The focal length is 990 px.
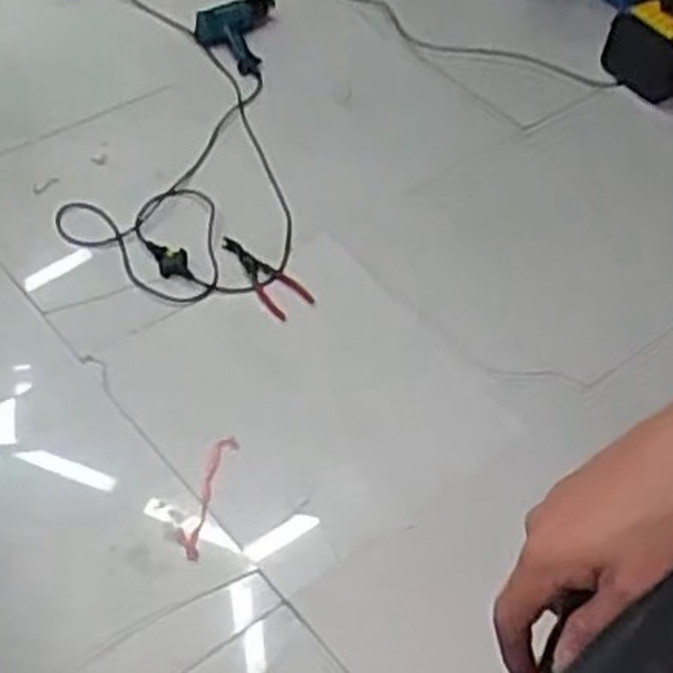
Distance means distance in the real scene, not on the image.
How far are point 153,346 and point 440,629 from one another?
2.389 ft

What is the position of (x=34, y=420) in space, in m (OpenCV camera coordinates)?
(-0.530, 0.148, 1.693)

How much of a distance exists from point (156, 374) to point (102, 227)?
394mm

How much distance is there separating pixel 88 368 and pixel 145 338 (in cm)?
12.2

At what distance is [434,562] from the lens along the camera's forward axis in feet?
5.243

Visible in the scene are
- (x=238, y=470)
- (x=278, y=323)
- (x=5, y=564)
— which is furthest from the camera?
(x=278, y=323)

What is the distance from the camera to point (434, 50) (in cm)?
238.6

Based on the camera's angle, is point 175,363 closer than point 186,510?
No

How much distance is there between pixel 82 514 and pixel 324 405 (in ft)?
1.535

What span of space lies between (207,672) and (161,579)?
16.5 centimetres

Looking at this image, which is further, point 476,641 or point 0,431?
point 0,431

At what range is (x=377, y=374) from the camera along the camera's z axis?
6.036 ft

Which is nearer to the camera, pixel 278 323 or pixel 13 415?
pixel 13 415

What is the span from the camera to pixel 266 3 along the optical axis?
2.409m

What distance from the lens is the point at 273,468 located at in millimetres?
1682

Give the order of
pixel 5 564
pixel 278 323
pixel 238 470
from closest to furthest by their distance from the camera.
pixel 5 564, pixel 238 470, pixel 278 323

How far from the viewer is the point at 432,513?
1656mm

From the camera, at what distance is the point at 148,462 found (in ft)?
5.354

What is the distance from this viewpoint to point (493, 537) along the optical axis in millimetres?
1617

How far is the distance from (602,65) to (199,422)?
135.0 centimetres

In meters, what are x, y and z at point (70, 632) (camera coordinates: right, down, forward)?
(-0.404, 0.448, 1.446)

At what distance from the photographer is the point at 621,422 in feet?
6.068

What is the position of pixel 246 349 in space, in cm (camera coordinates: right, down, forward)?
(-16.9, 2.5, 182.7)
